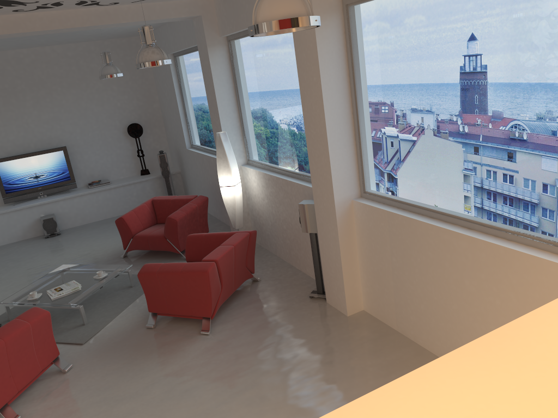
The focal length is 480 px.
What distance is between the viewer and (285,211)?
6.13m

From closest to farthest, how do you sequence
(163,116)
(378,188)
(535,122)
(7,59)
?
(535,122) → (378,188) → (7,59) → (163,116)

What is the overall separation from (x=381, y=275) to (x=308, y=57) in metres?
2.13

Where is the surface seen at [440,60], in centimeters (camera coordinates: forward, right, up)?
(343, 114, 106)

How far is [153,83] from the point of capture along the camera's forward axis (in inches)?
412

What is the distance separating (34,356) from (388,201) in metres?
3.53

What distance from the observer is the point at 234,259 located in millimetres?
5315

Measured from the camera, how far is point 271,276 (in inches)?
241

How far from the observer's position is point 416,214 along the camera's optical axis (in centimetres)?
401

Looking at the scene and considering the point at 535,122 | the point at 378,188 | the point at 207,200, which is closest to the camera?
the point at 535,122

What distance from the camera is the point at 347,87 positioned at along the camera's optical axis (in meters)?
4.40

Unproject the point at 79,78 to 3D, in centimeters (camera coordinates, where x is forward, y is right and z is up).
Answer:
(979, -403, 264)

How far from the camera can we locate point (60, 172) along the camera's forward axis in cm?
974

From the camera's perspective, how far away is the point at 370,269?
4.70 metres

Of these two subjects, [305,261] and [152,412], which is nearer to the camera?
[152,412]

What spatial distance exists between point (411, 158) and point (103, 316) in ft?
13.1

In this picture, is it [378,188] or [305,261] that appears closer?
[378,188]

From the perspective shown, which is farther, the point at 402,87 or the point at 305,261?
the point at 305,261

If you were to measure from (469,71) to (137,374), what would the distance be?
378 centimetres

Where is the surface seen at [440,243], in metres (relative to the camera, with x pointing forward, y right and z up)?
(3.72, 1.24, -0.27)

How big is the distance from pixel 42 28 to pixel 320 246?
4086 millimetres

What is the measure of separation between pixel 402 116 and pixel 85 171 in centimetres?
806

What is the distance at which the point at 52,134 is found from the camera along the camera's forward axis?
9768 millimetres
